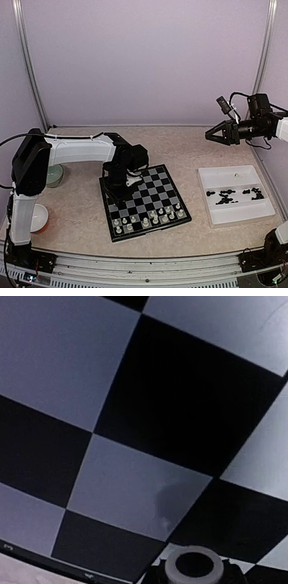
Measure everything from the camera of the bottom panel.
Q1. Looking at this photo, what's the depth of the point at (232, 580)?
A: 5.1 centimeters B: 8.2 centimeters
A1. B: 8.2 centimeters

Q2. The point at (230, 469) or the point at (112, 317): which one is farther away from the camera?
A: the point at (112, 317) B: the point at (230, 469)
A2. B: the point at (230, 469)

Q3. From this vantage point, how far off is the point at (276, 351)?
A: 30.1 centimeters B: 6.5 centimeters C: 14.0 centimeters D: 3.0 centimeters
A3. B: 6.5 centimeters

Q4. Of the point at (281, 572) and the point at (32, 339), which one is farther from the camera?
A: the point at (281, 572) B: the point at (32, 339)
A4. A: the point at (281, 572)

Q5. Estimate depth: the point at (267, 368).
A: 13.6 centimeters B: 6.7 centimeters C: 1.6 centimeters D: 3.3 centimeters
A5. B: 6.7 centimeters

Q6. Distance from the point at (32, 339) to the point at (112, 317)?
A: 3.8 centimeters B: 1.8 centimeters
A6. B: 1.8 centimeters

